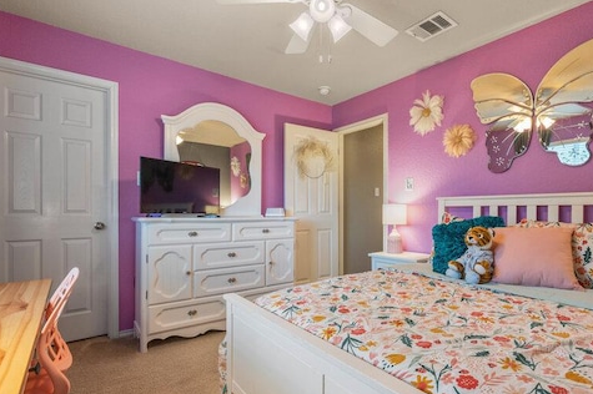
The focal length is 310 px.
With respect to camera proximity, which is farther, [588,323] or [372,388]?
[588,323]

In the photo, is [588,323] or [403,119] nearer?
[588,323]

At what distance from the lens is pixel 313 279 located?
3845 mm

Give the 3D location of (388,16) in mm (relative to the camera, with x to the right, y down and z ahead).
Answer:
(696, -1321, 2346)

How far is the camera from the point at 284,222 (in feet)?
10.6

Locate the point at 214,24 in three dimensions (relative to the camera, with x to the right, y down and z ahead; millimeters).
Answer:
(-610, -1312, 2545)

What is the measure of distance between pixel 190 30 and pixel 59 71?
107 cm

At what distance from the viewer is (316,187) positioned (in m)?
3.95

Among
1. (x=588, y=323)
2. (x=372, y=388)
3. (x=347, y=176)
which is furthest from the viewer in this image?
(x=347, y=176)

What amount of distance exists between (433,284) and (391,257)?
118 cm

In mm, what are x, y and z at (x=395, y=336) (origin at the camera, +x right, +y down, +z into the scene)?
(345, 483, 1033)

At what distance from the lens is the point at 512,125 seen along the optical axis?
8.04 feet

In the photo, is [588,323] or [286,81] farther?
[286,81]

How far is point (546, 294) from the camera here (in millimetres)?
1452

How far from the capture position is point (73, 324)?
8.84 ft

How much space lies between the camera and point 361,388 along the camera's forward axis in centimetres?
87

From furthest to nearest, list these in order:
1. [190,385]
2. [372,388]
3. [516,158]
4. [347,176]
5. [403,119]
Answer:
[347,176]
[403,119]
[516,158]
[190,385]
[372,388]

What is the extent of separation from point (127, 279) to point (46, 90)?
5.40 ft

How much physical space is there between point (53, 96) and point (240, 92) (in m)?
1.60

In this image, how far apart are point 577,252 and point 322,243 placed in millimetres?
2642

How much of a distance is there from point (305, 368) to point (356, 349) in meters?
0.22

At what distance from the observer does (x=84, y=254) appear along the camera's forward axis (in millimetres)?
2754

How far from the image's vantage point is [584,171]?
206 centimetres
